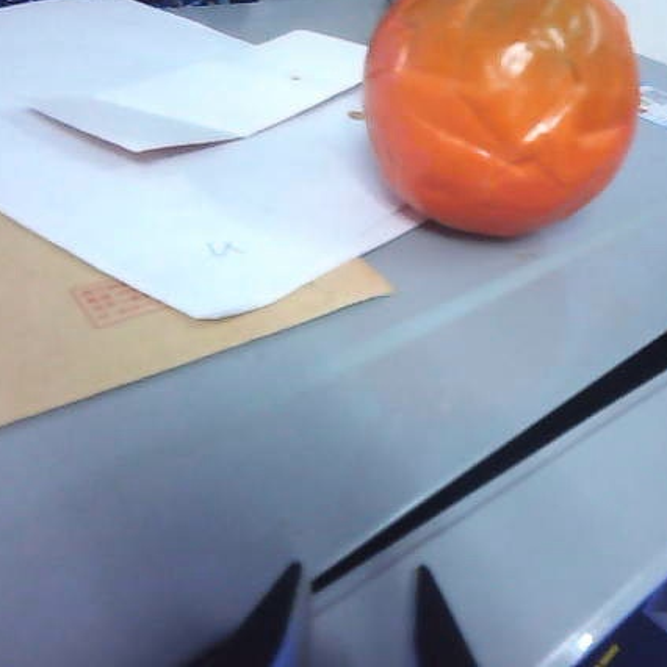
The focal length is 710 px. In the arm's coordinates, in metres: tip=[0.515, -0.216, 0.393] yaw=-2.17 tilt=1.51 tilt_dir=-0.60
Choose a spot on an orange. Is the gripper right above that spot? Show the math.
Orange: pixel (503, 88)
Where the gripper would land: (353, 652)
Gap right in the picture ≈ 0.022 m
Gap up in the picture ≈ 0.106 m
Picture right, in the arm's axes = (cos(yaw), sin(yaw)) = (cos(-2.17), sin(-2.17)) = (-0.564, -0.826)
Picture up, in the arm's axes = (-sin(yaw), cos(yaw)) = (0.826, -0.564)
Move = gap right × picture right + gap up × picture up = 0.022 × (-0.564, -0.826) + 0.106 × (0.826, -0.564) = (0.075, -0.078) m
Goal = tip + move = (0.515, -0.216) + (0.075, -0.078) = (0.590, -0.294) m
Length of the move = √(0.075² + (-0.078)²) = 0.108 m
Lined up (within 0.02 m)? 0.108 ≥ 0.02, so no
